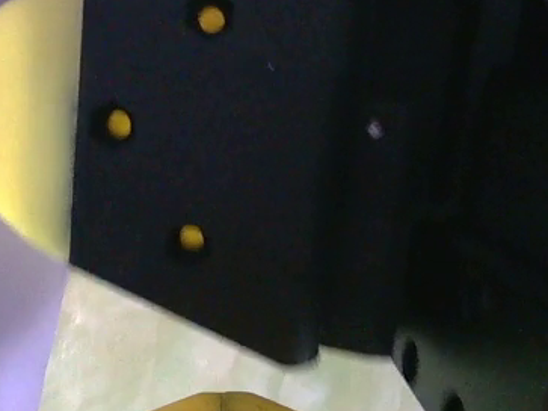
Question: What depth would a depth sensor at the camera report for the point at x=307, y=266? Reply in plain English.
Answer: Close to 7.3 cm.

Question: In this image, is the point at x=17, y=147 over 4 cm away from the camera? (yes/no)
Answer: Yes.

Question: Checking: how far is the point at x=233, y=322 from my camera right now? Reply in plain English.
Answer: 7.4 cm from the camera.

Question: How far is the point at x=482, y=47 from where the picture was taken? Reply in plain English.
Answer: It's 7.5 cm away.

